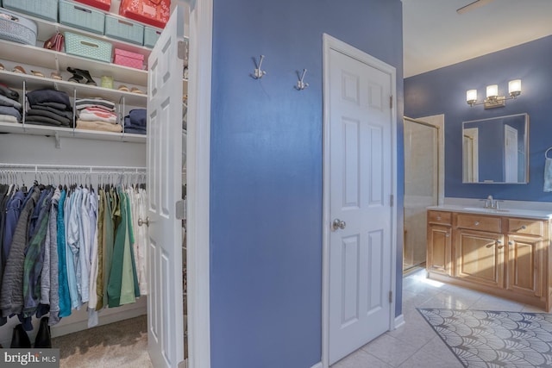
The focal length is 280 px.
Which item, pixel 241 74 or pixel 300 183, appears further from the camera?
pixel 300 183

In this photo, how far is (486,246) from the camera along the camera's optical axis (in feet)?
9.53

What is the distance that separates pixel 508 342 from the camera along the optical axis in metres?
2.06

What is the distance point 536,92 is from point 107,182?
443 centimetres

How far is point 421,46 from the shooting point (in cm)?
319

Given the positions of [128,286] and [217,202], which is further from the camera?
[128,286]

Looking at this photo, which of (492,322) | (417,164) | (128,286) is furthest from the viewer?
(417,164)

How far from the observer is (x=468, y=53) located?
3359 millimetres

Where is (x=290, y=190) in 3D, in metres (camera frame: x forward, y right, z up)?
(1.59, 0.08, -0.04)

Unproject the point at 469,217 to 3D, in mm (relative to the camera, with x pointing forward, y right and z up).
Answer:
(3031, 2129, -370)

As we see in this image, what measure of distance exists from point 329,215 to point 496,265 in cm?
228

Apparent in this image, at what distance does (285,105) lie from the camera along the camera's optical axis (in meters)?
1.56

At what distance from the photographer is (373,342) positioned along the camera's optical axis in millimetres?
2078

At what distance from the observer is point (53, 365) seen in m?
1.69

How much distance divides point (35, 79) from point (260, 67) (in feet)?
5.12

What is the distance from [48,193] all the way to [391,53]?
2.71 m

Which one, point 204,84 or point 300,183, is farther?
point 300,183

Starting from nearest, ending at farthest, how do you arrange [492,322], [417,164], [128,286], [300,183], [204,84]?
[204,84], [300,183], [128,286], [492,322], [417,164]

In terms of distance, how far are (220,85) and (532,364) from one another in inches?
103

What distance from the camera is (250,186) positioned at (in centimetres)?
143

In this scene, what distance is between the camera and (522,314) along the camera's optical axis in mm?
2510

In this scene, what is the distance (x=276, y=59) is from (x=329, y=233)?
1088mm

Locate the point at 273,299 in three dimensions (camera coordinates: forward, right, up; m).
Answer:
(1.53, -0.01, -0.64)
